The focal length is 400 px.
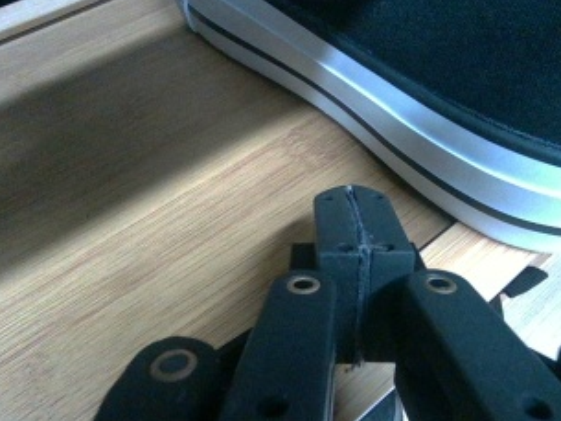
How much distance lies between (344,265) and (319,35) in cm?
7.4

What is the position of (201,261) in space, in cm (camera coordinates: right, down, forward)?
(-2.2, 1.5, 11.6)

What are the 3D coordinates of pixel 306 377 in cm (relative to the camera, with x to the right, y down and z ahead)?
(0.3, 2.2, 5.3)

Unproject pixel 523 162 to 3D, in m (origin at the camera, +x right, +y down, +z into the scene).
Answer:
(0.056, -0.011, 0.087)

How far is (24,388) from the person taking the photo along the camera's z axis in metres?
0.103

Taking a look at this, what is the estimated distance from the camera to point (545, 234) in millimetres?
95

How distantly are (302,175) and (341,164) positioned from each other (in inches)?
0.52

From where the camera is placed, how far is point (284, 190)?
0.126 m

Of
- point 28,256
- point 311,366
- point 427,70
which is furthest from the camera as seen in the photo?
point 28,256

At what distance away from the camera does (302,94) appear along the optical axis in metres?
0.139

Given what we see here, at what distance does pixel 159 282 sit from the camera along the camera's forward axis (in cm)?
11.4

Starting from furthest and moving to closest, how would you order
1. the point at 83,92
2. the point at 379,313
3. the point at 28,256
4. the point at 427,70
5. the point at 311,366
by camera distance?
the point at 83,92 > the point at 28,256 > the point at 427,70 > the point at 379,313 > the point at 311,366

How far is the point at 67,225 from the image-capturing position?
0.129 meters

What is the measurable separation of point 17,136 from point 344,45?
12.3 centimetres

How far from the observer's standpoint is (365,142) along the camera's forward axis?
0.416 ft

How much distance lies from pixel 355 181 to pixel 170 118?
0.238 ft

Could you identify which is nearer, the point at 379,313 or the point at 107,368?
the point at 379,313

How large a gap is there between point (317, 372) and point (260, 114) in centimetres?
10.9

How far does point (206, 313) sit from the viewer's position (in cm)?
10.8

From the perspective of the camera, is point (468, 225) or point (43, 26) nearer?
point (468, 225)

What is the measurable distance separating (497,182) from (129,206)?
107 mm

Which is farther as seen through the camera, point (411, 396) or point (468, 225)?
point (468, 225)

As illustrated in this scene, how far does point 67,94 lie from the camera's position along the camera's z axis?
6.39 inches
